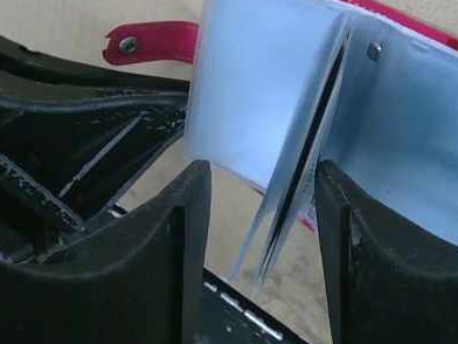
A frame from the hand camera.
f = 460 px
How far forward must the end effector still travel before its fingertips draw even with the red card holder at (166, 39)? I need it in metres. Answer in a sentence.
Looking down the gripper's axis, the fingertips are behind the red card holder at (166, 39) by 0.078 m.

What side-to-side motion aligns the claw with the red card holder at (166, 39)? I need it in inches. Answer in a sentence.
The side offset from the fingertips to the red card holder at (166, 39) works out to 1.7 in to the left.

